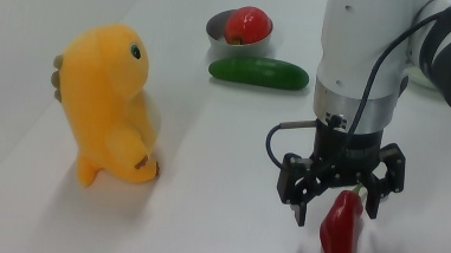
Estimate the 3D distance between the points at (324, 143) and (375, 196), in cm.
13.0
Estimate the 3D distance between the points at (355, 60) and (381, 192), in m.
0.229
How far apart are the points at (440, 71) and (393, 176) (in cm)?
20.8
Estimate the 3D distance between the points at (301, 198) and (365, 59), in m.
0.222
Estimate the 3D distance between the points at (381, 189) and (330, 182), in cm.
7.3
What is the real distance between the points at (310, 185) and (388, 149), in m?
0.102
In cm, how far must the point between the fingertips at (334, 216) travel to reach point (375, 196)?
5.9
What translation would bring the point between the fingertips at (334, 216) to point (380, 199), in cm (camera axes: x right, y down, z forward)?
5.3, -2.5, -1.7
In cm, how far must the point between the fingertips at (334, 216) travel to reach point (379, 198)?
6.3
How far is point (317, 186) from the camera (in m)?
0.846
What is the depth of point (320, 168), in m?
0.836
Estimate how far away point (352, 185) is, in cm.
85.9
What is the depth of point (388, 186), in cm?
87.6
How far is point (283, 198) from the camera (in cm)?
85.4
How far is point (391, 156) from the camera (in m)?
0.850
